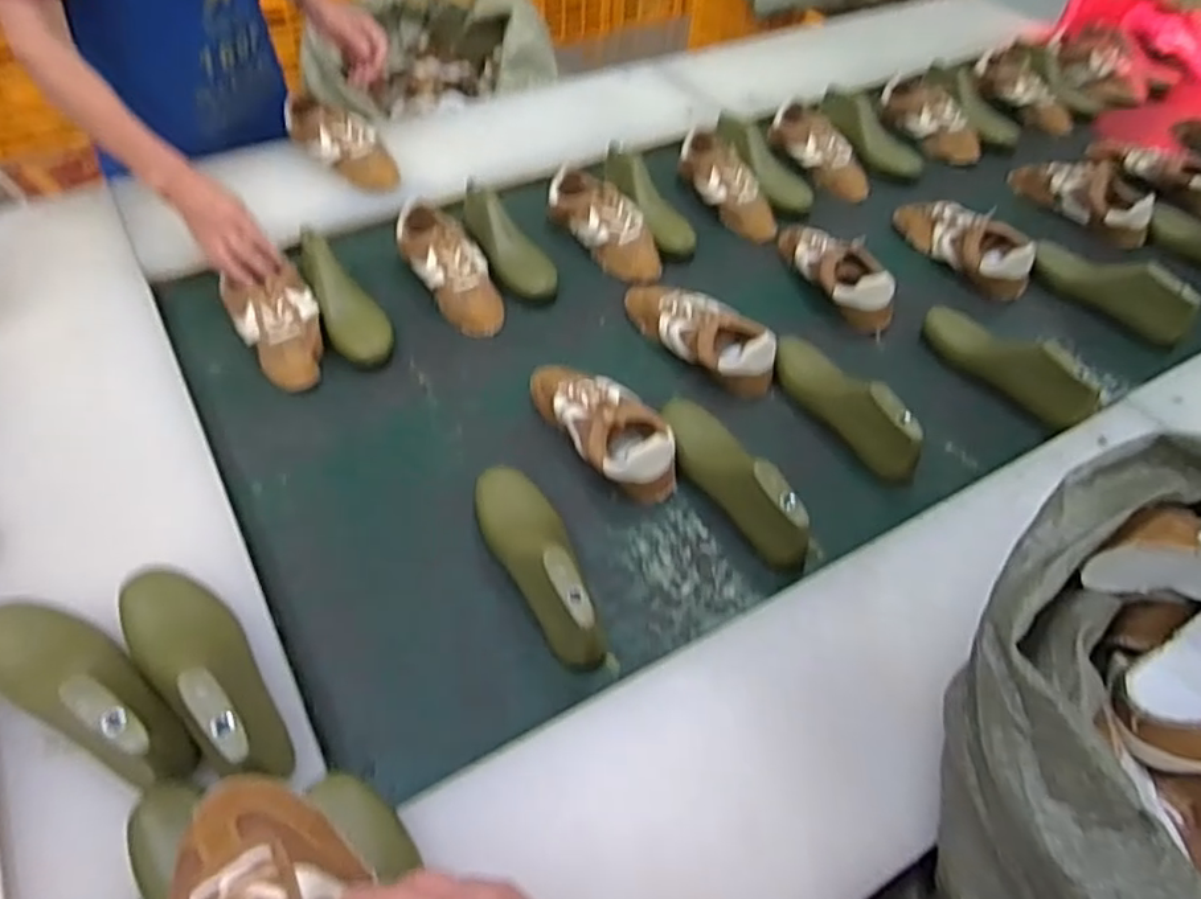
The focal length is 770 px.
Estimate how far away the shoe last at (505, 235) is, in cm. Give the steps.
Edges: (466, 188), (554, 298)
Actual size parallel to the image plane ≈ 21.3 cm
Size in pixels = sqrt((554 - 466)^2 + (298 - 188)^2) = 141 px
Depth = focal length * actual size / size in pixels = 770 * 21.3 / 141 = 116.3 cm
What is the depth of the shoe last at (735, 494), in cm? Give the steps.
Edges: (665, 405), (808, 559)
Actual size parallel to the image plane ≈ 23.8 cm
Size in pixels = sqrt((808 - 665)^2 + (559 - 405)^2) = 210 px
Depth = focal length * actual size / size in pixels = 770 * 23.8 / 210 = 87.3 cm
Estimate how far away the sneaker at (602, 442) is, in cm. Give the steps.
Edges: (535, 370), (676, 487)
Actual size parallel to the image plane ≈ 22.3 cm
Size in pixels = sqrt((676 - 535)^2 + (487 - 370)^2) = 183 px
Depth = focal length * actual size / size in pixels = 770 * 22.3 / 183 = 93.8 cm
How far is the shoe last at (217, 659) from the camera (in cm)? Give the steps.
Edges: (137, 572), (289, 777)
Actual size parallel to the image plane ≈ 21.6 cm
Size in pixels = sqrt((289 - 137)^2 + (777 - 572)^2) = 255 px
Depth = focal length * actual size / size in pixels = 770 * 21.6 / 255 = 65.2 cm
